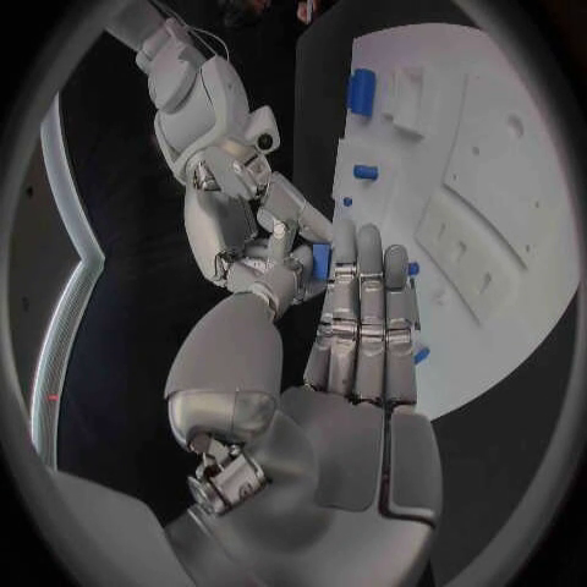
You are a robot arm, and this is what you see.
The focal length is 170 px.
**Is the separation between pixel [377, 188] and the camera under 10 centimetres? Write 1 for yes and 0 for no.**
0

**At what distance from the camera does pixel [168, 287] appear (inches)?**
Approximately 34.4 inches.

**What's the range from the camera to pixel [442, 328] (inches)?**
Approximately 6.1 inches.

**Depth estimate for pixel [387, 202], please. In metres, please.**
Approximately 0.201 metres.

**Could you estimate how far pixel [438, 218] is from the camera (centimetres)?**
Approximately 13.3 centimetres.

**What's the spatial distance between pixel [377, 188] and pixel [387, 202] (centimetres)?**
Approximately 2.3 centimetres.

